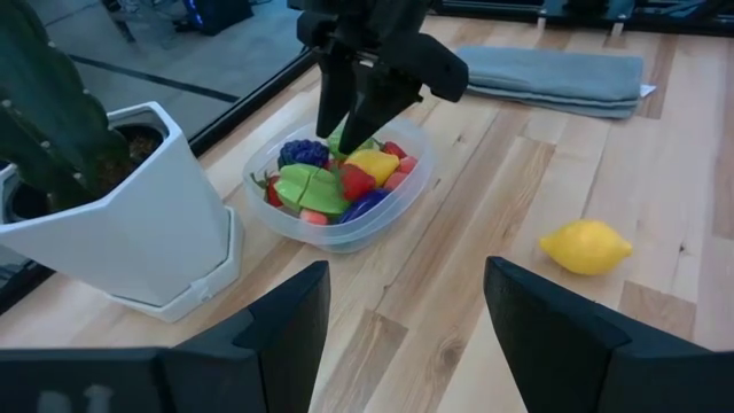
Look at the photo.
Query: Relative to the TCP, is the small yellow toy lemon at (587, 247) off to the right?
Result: yes
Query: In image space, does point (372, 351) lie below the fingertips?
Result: yes
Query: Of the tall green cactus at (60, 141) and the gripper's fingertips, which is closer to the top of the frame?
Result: the tall green cactus at (60, 141)
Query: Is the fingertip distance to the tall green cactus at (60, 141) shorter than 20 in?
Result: yes
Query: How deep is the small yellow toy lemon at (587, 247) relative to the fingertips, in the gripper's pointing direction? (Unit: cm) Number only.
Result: 15.9
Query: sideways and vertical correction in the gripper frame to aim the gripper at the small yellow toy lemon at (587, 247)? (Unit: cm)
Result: right by 15.5; down by 6.7
